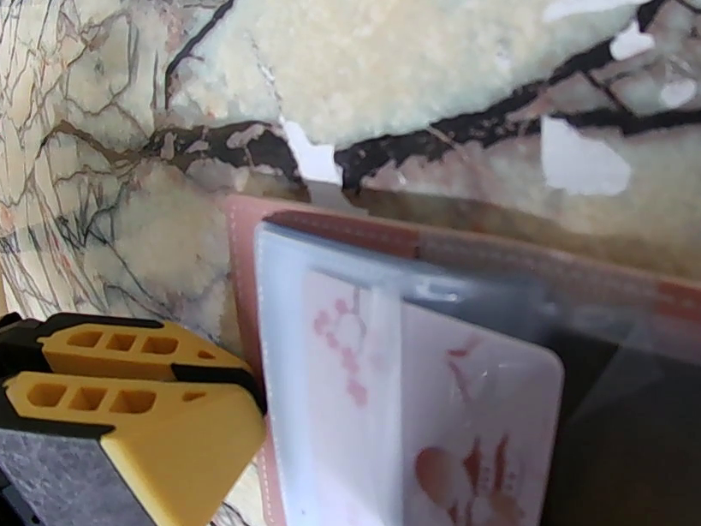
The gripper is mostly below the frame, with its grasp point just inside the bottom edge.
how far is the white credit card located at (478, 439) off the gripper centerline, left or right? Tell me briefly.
About 0.005 m right, I think.

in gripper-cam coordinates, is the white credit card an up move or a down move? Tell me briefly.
Needs to go up.

